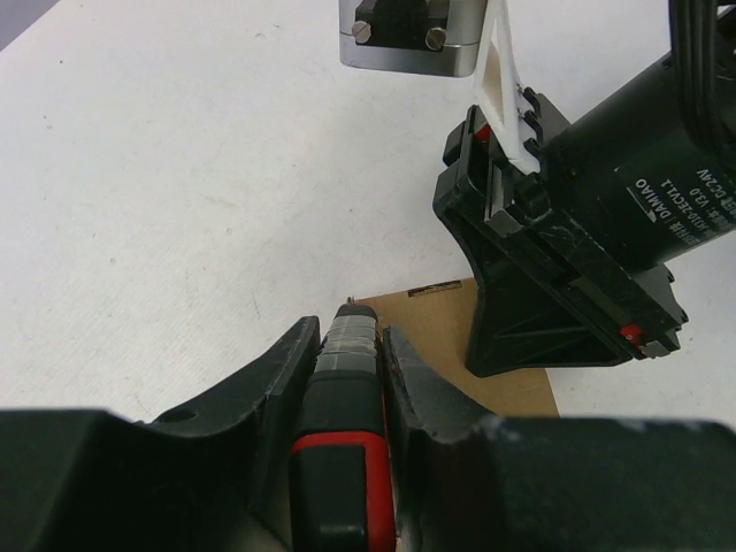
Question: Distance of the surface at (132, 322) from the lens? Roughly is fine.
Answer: 12 inches

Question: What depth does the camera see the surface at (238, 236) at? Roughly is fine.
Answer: 13 inches

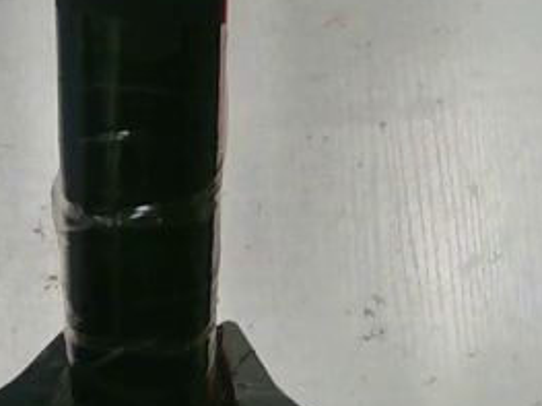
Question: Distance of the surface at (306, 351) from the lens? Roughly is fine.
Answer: 15 inches

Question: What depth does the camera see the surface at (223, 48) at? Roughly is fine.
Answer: 4 inches

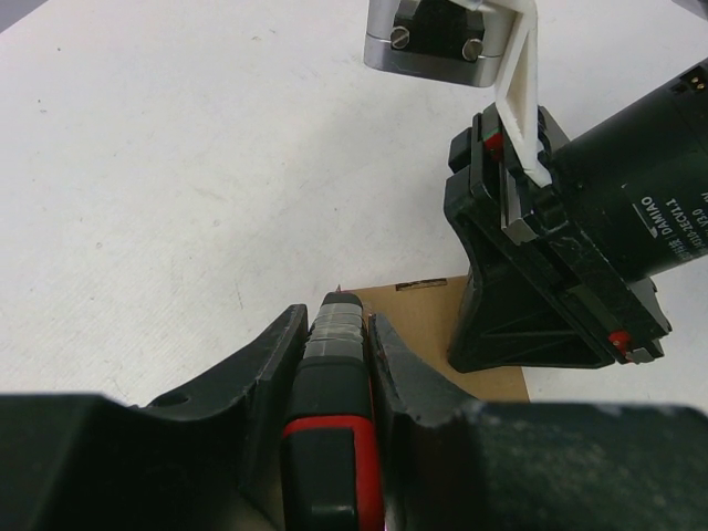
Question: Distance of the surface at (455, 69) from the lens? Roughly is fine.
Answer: 5 inches

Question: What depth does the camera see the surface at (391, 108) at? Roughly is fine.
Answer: 13 inches

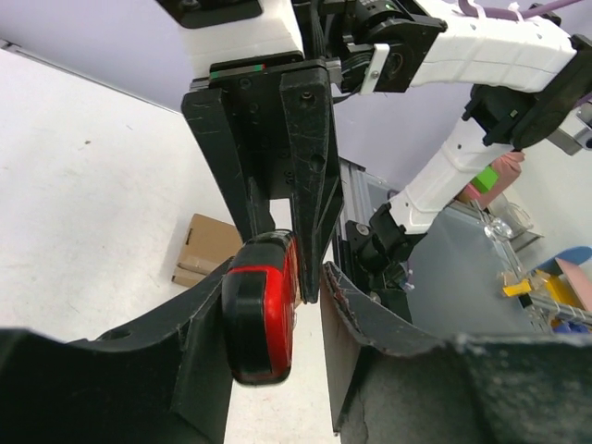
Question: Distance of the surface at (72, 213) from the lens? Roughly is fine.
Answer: 20 inches

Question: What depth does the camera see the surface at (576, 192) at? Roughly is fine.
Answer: 87 inches

